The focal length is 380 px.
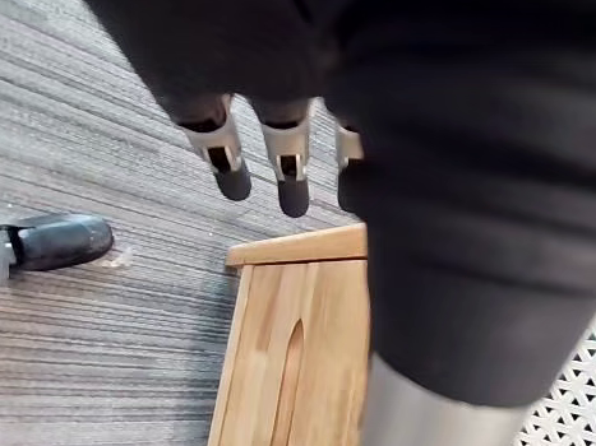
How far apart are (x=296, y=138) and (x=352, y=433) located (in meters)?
0.24

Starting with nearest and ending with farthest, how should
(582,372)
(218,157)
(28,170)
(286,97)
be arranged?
1. (286,97)
2. (218,157)
3. (582,372)
4. (28,170)

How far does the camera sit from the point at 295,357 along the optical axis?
38.2cm

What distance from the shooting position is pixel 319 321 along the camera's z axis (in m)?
0.36

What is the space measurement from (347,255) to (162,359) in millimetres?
368

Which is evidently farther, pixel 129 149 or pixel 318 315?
pixel 129 149

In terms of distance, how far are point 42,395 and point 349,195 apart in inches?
23.22

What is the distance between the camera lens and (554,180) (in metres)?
0.04

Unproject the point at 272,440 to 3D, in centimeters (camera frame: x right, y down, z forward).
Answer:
(-2.7, 22.5, 38.2)

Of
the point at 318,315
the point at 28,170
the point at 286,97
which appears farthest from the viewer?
the point at 28,170

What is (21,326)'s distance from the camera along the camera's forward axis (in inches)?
19.62

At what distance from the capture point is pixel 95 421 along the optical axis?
0.52 metres

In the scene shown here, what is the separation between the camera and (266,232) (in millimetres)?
666

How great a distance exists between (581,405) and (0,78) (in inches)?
26.64

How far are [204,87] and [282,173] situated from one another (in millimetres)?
81

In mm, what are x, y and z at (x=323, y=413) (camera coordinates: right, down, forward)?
(22, 168, 323)

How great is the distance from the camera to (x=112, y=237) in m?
0.54

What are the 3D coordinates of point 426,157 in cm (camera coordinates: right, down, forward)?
(1.7, -0.9, 4.9)

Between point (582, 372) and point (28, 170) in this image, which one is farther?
point (28, 170)

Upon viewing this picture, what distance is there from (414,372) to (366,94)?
4.1 cm

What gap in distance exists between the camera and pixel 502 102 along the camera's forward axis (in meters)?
0.04

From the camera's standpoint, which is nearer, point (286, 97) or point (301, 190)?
point (286, 97)

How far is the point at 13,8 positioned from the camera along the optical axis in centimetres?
53.3
